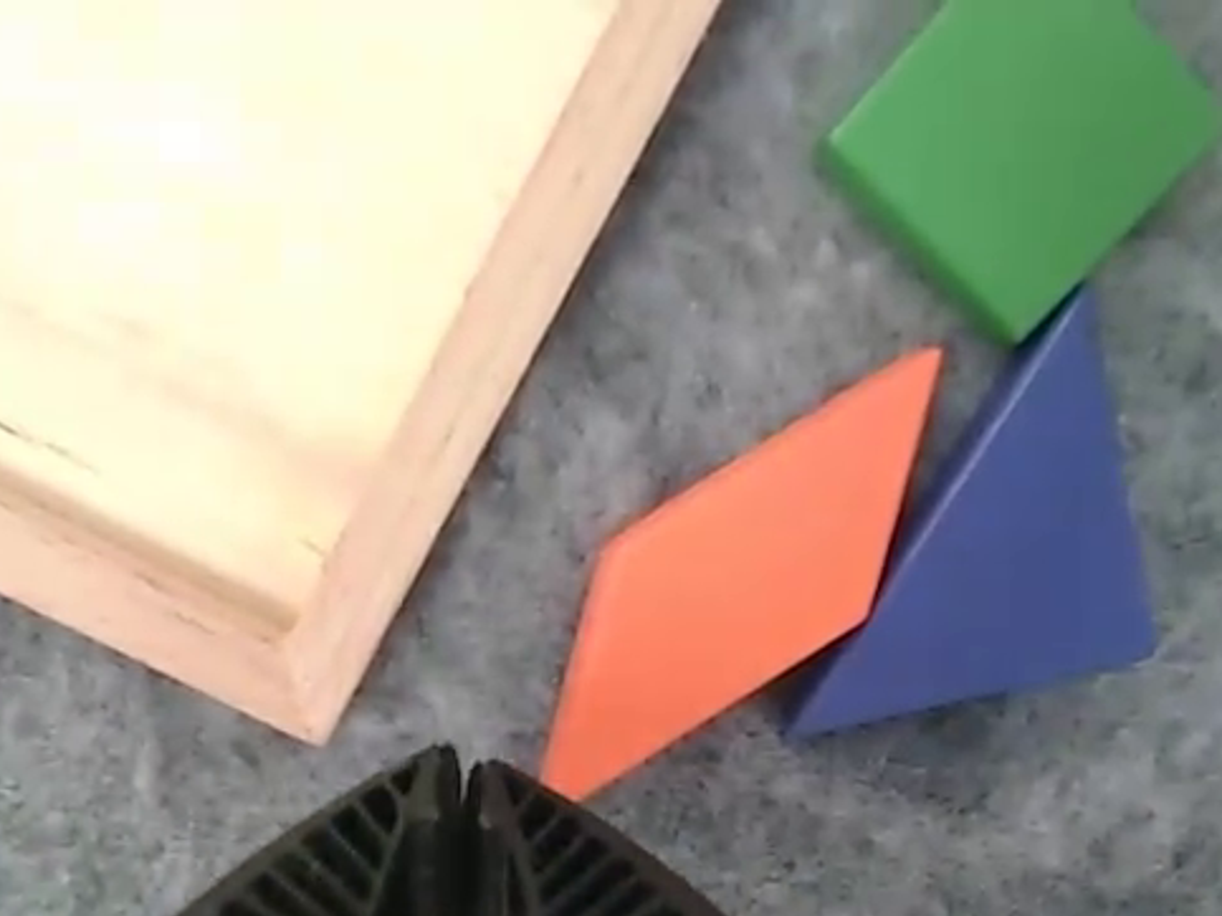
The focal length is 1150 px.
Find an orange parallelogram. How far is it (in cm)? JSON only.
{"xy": [757, 568], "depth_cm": 14.4}
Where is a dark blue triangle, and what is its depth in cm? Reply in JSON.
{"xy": [1015, 583], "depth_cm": 14.8}
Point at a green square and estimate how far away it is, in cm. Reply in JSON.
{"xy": [1033, 125], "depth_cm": 13.9}
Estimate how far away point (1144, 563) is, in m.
0.155
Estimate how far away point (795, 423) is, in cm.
14.9
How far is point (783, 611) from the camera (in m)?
0.146
